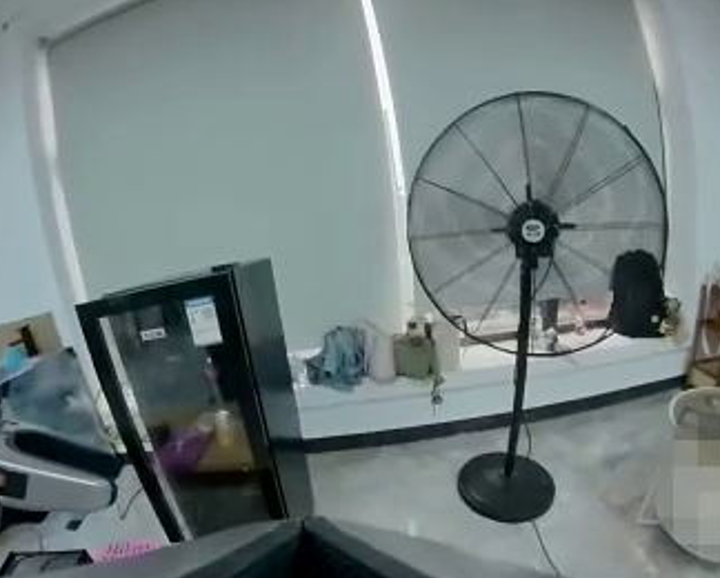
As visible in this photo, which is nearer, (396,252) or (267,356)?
(267,356)

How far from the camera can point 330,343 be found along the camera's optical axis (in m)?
1.614

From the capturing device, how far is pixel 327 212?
62.46 inches

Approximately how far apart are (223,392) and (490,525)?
1081 mm

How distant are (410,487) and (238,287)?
3.716 feet

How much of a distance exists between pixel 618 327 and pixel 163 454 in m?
2.272

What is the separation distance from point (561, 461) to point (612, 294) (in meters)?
1.041

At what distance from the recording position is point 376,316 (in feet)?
5.606

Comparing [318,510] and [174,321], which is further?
[318,510]

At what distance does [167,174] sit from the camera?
145.7 cm

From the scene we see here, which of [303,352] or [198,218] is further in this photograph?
[303,352]

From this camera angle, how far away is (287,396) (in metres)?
1.011

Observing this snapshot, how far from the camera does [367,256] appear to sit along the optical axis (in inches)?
64.89

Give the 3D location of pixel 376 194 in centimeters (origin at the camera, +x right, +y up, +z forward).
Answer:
(8.1, 43.9, 159.4)

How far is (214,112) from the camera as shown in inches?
56.54

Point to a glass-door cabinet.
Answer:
[183,399]

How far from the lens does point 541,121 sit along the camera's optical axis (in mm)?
891

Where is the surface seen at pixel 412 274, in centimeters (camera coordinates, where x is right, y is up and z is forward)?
(25.3, 7.2, 166.5)
